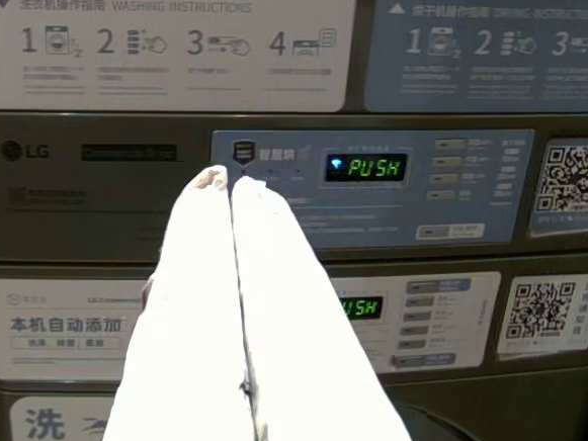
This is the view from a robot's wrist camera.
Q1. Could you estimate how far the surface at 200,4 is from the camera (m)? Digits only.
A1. 0.492

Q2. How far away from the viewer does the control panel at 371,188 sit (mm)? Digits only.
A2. 580

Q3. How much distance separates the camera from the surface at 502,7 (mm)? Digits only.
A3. 558

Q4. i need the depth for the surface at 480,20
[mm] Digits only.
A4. 556

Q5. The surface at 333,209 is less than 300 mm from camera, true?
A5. No

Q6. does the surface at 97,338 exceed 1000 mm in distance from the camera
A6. No

